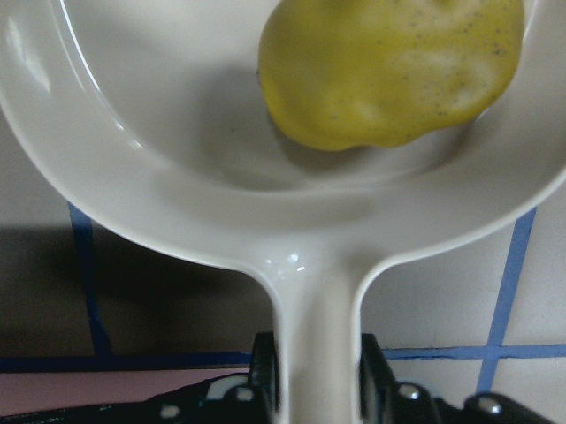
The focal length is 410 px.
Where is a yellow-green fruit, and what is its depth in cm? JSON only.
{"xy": [358, 72], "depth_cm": 13.5}
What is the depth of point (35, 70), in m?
0.16
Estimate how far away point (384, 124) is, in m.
0.14
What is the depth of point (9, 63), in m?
0.15
